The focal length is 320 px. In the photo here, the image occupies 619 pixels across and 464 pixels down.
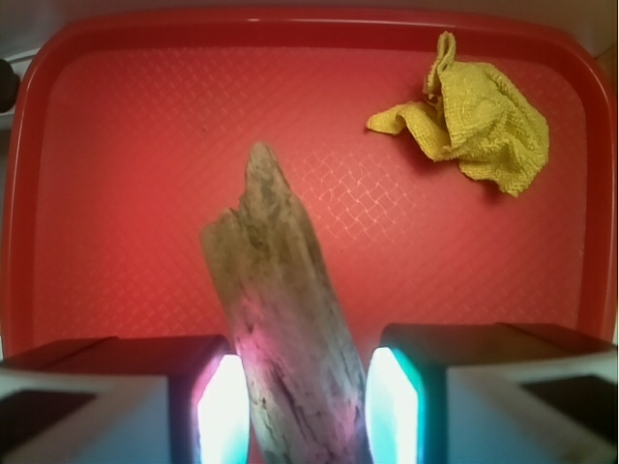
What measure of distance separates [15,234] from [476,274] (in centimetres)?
30.9

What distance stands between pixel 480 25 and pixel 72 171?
285mm

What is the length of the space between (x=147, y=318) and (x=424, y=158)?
0.206 m

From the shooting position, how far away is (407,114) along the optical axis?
173 millimetres

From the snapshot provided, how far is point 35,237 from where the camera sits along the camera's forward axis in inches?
8.58

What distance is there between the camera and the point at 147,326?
21.0 centimetres

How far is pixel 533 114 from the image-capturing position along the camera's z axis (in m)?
0.162

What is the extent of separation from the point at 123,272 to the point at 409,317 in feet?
0.620

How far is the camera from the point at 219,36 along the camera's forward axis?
20.3 cm

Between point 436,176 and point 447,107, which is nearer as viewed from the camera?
point 447,107

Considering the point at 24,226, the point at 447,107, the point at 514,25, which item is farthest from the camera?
the point at 24,226

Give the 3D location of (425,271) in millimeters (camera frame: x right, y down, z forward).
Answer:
(80, 21, 194)

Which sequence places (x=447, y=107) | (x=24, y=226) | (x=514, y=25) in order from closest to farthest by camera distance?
1. (x=447, y=107)
2. (x=514, y=25)
3. (x=24, y=226)

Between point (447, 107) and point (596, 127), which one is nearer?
point (447, 107)

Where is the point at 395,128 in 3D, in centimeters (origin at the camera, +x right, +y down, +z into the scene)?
(6.1, -6.6, 19.3)

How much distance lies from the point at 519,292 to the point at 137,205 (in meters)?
0.251

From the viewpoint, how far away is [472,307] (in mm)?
191

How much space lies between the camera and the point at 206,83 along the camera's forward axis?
208 millimetres

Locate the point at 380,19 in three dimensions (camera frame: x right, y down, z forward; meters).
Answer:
(0.052, -0.132, 0.186)

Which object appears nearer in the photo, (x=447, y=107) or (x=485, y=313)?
(x=447, y=107)

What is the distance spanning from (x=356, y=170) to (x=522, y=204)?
0.105 meters

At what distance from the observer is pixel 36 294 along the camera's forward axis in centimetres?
21.7

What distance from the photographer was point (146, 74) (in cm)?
21.2
